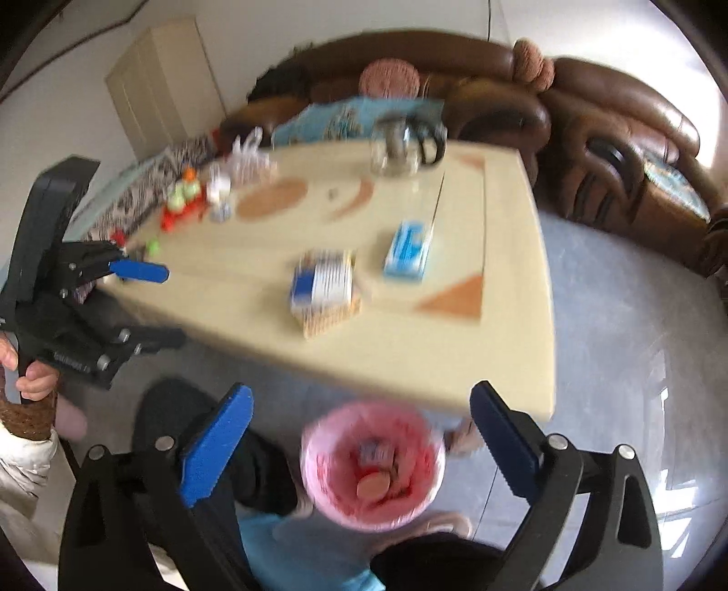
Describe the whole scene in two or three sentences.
A cream table with brown shapes on its top stands in a room with a shiny grey floor and brown sofas behind it. On the table are a clear jug with a dark handle, two small blue-and-white packages and some colourful items at the left end, while a round pink container with things inside sits on the floor in front. Black gripper fingers show at the bottom, and a person's hand is at the left edge holding a black device.
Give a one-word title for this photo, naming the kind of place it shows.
Room
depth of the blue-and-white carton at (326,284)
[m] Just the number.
0.389
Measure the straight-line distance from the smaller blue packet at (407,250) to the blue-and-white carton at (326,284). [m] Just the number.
0.144
